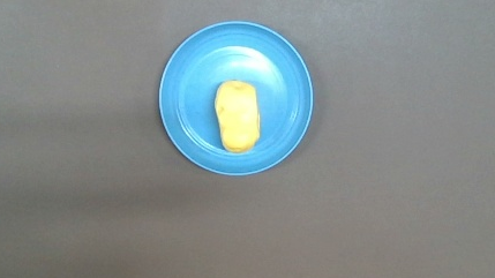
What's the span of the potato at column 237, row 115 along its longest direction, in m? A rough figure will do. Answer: 0.09 meters.
